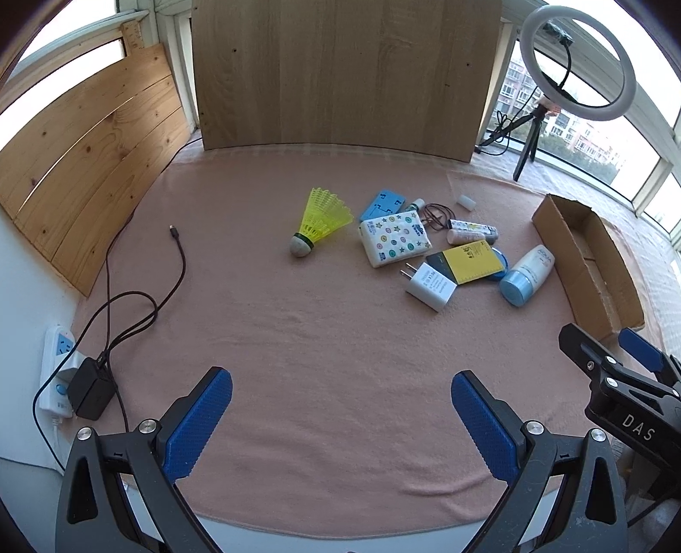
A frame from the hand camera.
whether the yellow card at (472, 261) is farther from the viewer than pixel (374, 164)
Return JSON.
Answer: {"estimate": false}
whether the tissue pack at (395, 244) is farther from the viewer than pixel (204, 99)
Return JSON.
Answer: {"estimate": false}
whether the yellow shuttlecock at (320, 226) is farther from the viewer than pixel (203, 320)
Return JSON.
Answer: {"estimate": true}
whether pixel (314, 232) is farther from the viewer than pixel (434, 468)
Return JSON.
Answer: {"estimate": true}
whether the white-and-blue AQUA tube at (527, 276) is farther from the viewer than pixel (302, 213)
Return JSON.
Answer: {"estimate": false}
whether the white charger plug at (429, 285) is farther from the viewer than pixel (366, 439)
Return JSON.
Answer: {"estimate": true}
